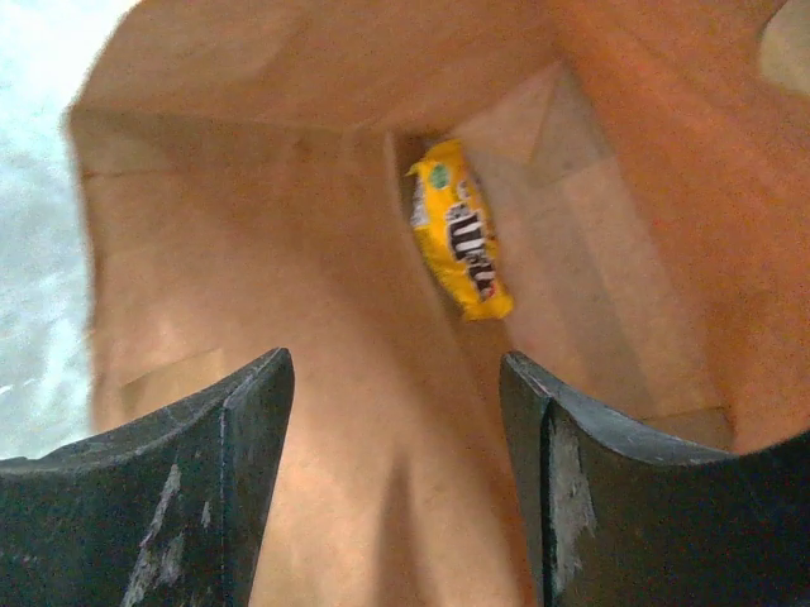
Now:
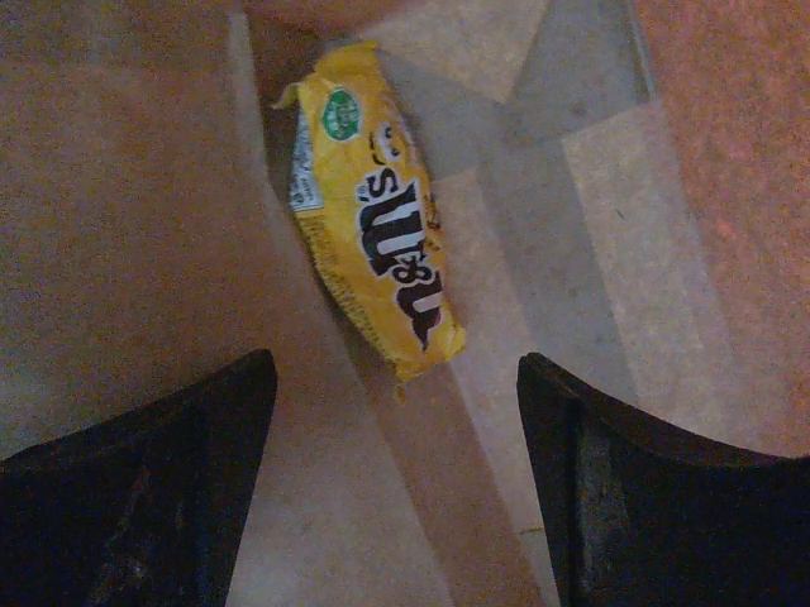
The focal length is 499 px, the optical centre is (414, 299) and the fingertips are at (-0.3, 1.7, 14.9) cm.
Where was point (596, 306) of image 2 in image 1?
[592, 278]
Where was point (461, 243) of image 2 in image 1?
[509, 245]
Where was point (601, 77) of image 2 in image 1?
[579, 147]
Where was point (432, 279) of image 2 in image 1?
[488, 263]
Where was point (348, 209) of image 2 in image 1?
[441, 225]
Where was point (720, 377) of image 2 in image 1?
[673, 317]
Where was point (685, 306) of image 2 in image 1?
[644, 273]
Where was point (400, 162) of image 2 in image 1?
[470, 200]
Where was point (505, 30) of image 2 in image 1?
[524, 126]
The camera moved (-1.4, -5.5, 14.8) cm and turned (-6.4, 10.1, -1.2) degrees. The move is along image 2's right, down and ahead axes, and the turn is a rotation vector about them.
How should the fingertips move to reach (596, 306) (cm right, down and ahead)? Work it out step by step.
In image 1: (592, 278)
Lens distortion: small
Corrected for the turn = (592, 278) rotated by (6.4, -10.1, 1.2) degrees = (500, 226)
Disparity in x = 500 - 596 = -96 px
Pixels from centre = 500 - 414 = 86 px
Depth = (focal length * move right - pixels from centre * move ahead) / disparity = (499 * (-1.4) - 86 * 14.8) / (-96) = (-698.6 - 1272.8) / (-96) = -1971.4 / (-96) = 20.5 cm
Right of the camera = (x - centre x) * depth / focal length = (596 - 414) * 20.5 / 499 = 7.5 cm
Down from the camera = (y - centre y) * depth / focal length = (306 - 299) * 20.5 / 499 = 0.3 cm
From the fingertips = (right, down, depth) - fingertips = (7.5, 0.3, 20.5) - (-0.3, 1.7, 14.9) = (7.8, -1.4, 5.6) cm
Between the fingers? no
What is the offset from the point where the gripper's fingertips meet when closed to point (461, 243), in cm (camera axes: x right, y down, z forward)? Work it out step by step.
In image 1: (509, 245)
Lens distortion: small
Corrected for the turn = (509, 245) rotated by (6.4, -10.1, 1.2) degrees = (422, 190)
Disparity in y = 190 - 243 = -53 px
Pixels from centre = 190 - 299 = -109 px
Depth = (focal length * move down - pixels from centre * move ahead) / disparity = (499 * (-5.5) - (-109) * 14.8) / (-53) = (-2744.5 - (-1613.2)) / (-53) = -1131.3 / (-53) = 21.3 cm
Right of the camera = (x - centre x) * depth / focal length = (461 - 414) * 21.3 / 499 = 2.0 cm
Down from the camera = (y - centre y) * depth / focal length = (243 - 299) * 21.3 / 499 = -2.4 cm
From the fingertips = (right, down, depth) - fingertips = (2.0, -2.4, 21.3) - (-0.3, 1.7, 14.9) = (2.3, -4.1, 6.4) cm
Between the fingers? no
